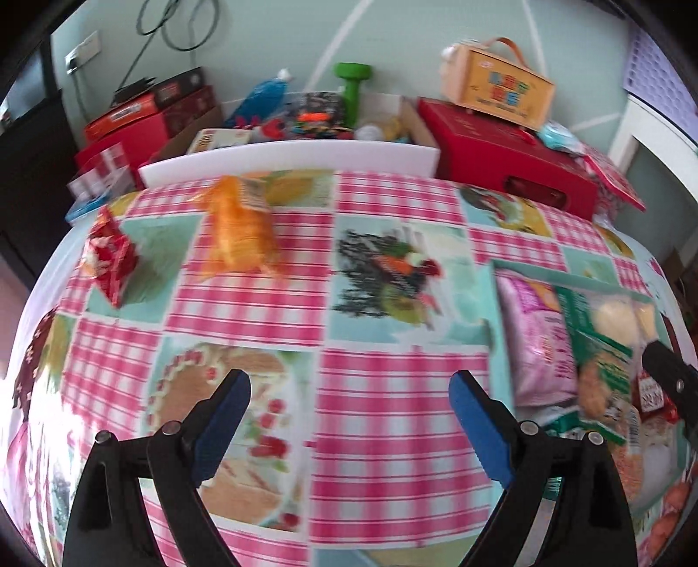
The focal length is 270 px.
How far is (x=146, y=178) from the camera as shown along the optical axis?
10.94 inches

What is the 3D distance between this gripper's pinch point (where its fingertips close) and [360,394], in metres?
0.033

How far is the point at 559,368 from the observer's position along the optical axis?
0.405ft

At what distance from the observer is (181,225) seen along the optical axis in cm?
21.8

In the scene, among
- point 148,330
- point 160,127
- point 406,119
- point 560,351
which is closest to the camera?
point 560,351

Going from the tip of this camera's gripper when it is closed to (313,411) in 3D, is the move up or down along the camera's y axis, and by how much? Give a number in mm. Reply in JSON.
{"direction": "down", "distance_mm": 31}

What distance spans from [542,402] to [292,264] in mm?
205

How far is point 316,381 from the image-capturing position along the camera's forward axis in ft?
0.517

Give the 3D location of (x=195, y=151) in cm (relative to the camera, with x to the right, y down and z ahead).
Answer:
(-24.8, -24.2, 33.6)

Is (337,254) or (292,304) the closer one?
(292,304)

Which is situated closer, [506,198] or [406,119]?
[506,198]

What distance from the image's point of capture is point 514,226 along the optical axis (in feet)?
0.777

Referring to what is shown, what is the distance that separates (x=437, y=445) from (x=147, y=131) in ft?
1.930

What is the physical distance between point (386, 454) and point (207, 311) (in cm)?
15.6

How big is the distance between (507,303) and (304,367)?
143 millimetres

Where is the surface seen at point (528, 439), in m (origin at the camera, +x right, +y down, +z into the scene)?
(0.056, 0.044, 0.062)

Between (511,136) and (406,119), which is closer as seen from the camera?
(511,136)

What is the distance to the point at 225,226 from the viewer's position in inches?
6.61

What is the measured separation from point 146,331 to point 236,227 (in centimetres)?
11.1

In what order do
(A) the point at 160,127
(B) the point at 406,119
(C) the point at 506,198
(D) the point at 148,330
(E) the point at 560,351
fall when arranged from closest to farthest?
(E) the point at 560,351 → (D) the point at 148,330 → (C) the point at 506,198 → (A) the point at 160,127 → (B) the point at 406,119

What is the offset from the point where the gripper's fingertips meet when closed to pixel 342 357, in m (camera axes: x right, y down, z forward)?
(-0.003, 0.002, 0.036)

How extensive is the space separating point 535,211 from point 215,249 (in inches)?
13.79

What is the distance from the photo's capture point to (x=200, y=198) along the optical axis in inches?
9.32

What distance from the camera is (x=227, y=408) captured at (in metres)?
0.084

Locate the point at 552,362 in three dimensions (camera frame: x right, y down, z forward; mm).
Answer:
(124, 38, 124)

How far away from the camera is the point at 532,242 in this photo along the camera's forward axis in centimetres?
22.8

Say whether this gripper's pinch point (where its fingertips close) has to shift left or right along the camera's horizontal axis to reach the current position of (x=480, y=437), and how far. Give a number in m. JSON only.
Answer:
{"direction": "right", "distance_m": 0.047}
